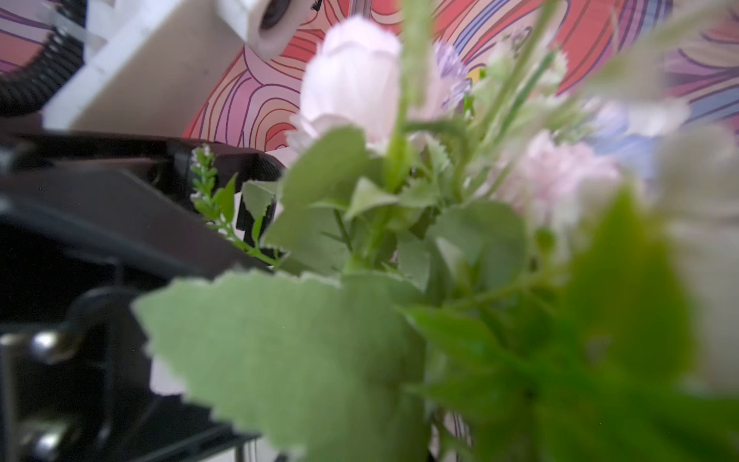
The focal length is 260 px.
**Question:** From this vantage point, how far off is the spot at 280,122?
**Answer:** I'd estimate 25.6 in.

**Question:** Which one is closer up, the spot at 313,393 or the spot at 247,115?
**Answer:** The spot at 313,393 sits closer.

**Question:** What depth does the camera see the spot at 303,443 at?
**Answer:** Its depth is about 2.0 in.

